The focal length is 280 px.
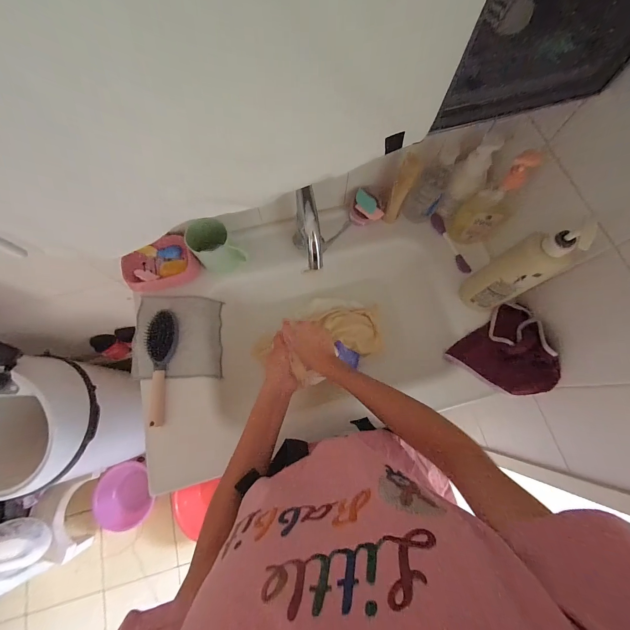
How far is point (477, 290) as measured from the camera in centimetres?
59.2

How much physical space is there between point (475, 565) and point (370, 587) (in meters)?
0.073

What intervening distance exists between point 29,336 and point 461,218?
48.53 inches

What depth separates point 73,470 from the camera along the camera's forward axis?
3.473 feet

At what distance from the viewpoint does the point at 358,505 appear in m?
0.257

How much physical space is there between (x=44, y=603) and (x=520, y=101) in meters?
2.081

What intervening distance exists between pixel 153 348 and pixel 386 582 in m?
0.543

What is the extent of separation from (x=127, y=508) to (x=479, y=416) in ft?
4.792

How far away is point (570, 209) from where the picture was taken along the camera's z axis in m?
0.458

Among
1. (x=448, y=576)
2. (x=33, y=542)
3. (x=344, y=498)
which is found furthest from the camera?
(x=33, y=542)

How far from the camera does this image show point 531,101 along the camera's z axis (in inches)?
14.82

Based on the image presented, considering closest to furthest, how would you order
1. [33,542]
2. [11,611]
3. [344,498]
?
1. [344,498]
2. [33,542]
3. [11,611]

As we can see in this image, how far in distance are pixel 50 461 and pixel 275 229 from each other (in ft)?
2.782

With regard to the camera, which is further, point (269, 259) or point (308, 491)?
point (269, 259)

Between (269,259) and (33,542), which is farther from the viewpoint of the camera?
(33,542)

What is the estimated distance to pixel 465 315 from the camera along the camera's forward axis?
616mm

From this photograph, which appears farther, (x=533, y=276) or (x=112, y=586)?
(x=112, y=586)

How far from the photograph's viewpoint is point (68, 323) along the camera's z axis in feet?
3.068

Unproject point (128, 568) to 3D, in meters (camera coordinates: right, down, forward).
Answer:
(-0.767, 1.045, 1.164)

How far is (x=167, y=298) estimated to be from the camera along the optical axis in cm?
62.1

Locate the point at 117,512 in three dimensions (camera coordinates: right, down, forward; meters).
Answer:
(-0.841, 0.843, 1.207)

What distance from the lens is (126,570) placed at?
1.162 metres

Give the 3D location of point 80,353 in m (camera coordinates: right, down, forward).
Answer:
(-0.829, 0.135, 0.999)
